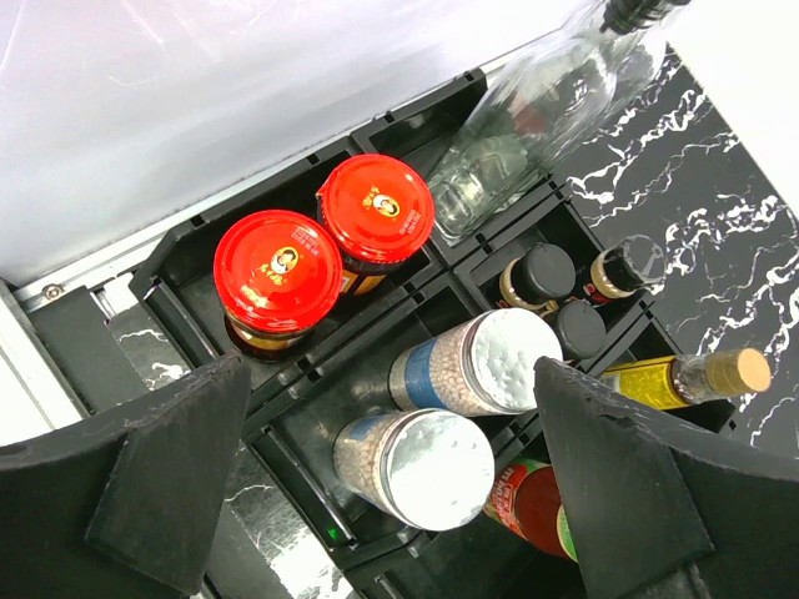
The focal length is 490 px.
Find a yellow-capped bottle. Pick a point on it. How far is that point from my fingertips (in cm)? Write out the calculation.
Where the fingertips would meet: at (394, 367), depth ≈ 14.9 cm
Yellow-capped bottle: at (676, 381), depth ≈ 34.3 cm
Ahead = object depth - fingertip depth = 34.3 - 14.9 = 19.4 cm
Right of the fingertips ≈ 19.7 cm
Down from the fingertips ≈ 3.5 cm
Straight-line distance = sqrt(ahead^2 + right^2 + down^2) = sqrt(19.4^2 + 19.7^2 + 3.5^2) = 27.9 cm
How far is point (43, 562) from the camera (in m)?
0.064
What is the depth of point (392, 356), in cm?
39.9
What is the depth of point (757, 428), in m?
0.501
